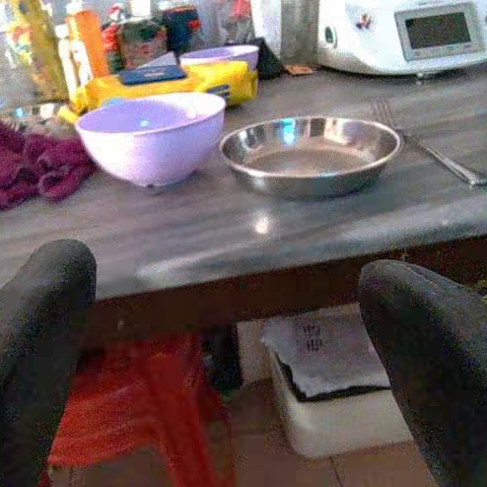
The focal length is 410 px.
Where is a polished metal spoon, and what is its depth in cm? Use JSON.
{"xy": [383, 111], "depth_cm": 51.5}
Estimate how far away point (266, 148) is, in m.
0.404
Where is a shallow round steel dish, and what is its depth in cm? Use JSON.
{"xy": [296, 156], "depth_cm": 39.4}
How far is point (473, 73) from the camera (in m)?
0.626
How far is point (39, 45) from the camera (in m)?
0.729
